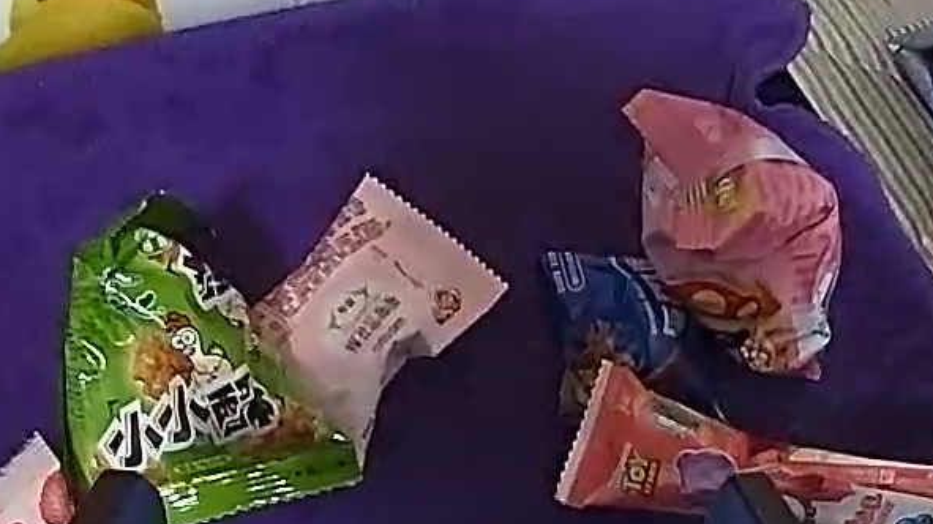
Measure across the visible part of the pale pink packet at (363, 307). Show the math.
Physical size ≈ 3.9 cm
Endpoints: (308, 256), (416, 356)
Apparent size = sqrt((416 - 308)^2 + (356 - 256)^2) = 147 px
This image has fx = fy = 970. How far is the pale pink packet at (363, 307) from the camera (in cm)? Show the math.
Depth = focal length * physical size / apparent size = 970 * 3.9 / 147 = 25.7 cm
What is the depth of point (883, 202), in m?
0.302
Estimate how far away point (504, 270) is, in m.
0.286
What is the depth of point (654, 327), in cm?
27.1
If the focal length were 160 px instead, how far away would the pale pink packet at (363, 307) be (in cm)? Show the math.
Depth = focal length * physical size / apparent size = 160 * 3.9 / 147 = 4.2 cm
